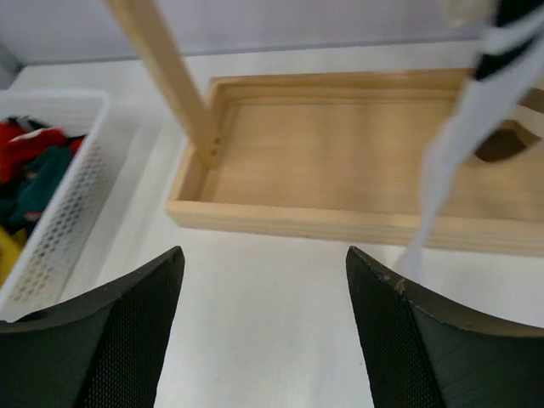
fingertips → the white basket at (x=32, y=286) (mm) = 366
